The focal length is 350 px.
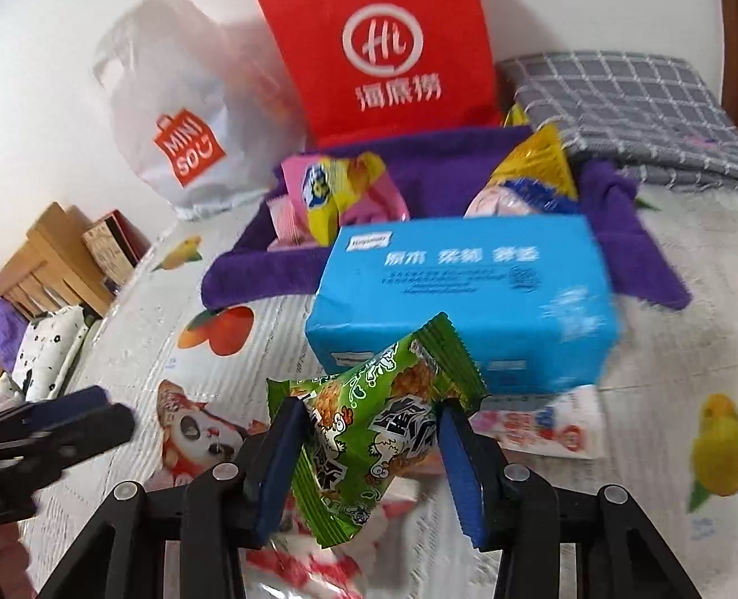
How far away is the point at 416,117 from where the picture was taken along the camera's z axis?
0.36 meters

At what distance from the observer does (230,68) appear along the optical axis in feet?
1.05

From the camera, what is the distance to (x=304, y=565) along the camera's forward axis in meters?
0.12

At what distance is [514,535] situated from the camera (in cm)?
5.3

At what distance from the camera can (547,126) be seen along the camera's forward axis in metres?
0.23

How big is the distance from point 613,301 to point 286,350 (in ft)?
0.68

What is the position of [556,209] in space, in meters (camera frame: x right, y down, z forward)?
(0.141, -0.070, 0.230)

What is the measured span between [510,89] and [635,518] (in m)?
0.45

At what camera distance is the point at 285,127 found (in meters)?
0.39

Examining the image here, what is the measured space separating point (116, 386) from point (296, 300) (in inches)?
8.15

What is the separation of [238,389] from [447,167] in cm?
29.9

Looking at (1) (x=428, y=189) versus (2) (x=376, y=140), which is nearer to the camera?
(1) (x=428, y=189)

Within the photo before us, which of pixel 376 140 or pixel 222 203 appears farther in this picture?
pixel 222 203

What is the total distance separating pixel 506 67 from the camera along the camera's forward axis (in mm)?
362

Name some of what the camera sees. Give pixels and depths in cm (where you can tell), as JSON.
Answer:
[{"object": "blue tissue pack", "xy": [465, 294], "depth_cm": 15.4}, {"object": "gold-wrapped snack", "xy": [532, 170], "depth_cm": 26.1}, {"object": "pink-and-yellow packet", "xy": [341, 187], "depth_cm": 25.3}, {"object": "fruit-print tablecloth", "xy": [673, 340]}, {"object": "purple cloth basket", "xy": [262, 266], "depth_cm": 26.8}, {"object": "red-and-white packet", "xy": [308, 564], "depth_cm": 11.5}]

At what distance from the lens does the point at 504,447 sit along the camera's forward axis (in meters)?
0.14

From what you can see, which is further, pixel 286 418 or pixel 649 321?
pixel 649 321

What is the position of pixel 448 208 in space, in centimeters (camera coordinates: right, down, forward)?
(7.1, -8.3, 30.0)
